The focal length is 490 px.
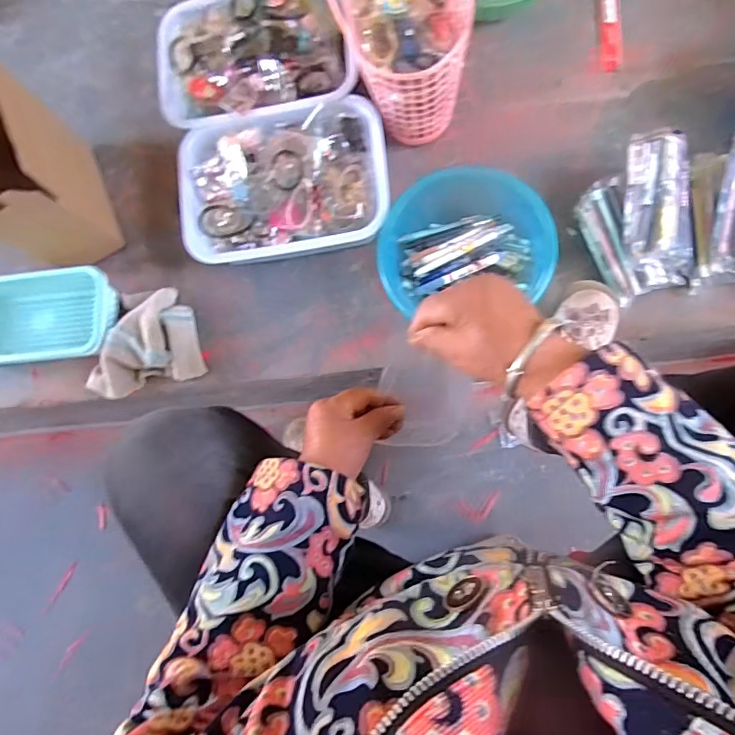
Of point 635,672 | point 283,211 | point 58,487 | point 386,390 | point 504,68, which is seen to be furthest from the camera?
point 58,487

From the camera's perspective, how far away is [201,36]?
2.604ft

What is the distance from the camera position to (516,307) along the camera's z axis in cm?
33.6

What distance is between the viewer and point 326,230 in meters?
0.722

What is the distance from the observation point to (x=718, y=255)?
620 millimetres

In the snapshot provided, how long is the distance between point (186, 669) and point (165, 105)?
75.9cm

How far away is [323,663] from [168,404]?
0.732 metres

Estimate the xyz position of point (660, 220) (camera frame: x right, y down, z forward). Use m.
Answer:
(0.374, -0.181, 0.618)

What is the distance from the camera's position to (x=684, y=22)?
742 millimetres

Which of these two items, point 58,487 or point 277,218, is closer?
point 277,218

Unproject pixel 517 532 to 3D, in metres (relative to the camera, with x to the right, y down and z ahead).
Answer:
(0.259, 0.285, 0.782)

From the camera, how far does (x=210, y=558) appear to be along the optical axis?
404mm

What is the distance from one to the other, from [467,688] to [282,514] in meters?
0.264

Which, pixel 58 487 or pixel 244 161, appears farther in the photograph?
pixel 58 487

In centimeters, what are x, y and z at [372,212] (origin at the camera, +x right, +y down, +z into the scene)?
(1.1, -20.4, 70.0)

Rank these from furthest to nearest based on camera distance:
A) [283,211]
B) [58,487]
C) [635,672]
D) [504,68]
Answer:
[58,487] → [504,68] → [283,211] → [635,672]

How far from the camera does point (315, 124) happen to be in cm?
73.8

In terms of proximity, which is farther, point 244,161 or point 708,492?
point 244,161

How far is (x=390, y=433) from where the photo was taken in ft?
1.551

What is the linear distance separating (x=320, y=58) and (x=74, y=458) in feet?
2.665

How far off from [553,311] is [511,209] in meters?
0.149

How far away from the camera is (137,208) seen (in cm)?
85.0

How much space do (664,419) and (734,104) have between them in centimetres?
66.2
